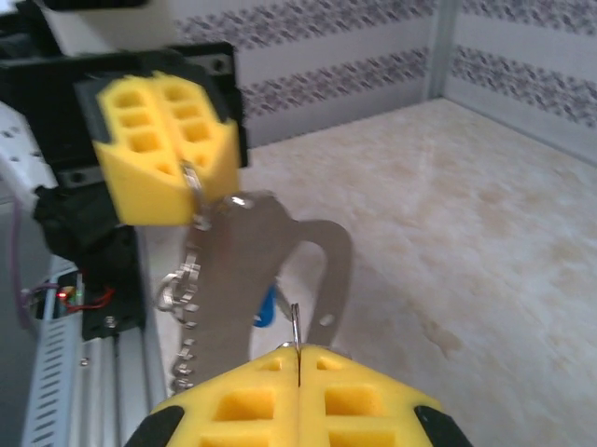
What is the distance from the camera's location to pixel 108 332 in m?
0.414

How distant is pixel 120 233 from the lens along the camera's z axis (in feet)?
1.425

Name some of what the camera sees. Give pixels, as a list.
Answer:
- dangling keyring (191, 272)

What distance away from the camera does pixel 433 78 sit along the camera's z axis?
89.3 centimetres

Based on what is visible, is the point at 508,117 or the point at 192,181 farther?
the point at 508,117

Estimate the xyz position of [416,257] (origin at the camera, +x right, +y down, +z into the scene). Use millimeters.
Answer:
(152, 39, 472)

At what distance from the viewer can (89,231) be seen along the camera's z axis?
38.8 centimetres

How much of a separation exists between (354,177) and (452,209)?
170 mm

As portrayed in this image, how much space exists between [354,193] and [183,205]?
0.488m

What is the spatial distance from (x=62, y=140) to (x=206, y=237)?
0.093 metres

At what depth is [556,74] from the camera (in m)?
0.647

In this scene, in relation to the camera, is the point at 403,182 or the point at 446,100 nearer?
the point at 403,182

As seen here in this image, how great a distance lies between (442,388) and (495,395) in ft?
0.152

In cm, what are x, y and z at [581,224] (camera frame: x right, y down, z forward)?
(38.3, -0.4, 49.1)

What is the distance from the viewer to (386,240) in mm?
500

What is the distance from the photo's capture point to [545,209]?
1.710 feet

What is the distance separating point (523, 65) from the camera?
0.697 meters
